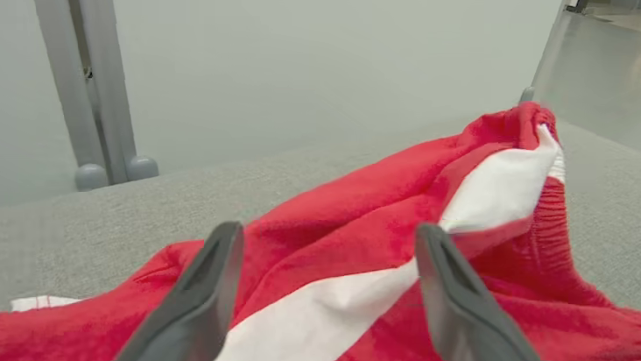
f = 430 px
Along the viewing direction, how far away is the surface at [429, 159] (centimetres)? 23.2 centimetres
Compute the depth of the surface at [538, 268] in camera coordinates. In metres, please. 0.205 metres
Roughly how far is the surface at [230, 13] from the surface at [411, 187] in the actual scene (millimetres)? 476 millimetres
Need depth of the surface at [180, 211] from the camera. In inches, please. 11.8 inches
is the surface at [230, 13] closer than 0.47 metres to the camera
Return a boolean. False
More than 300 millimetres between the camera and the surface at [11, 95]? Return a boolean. True
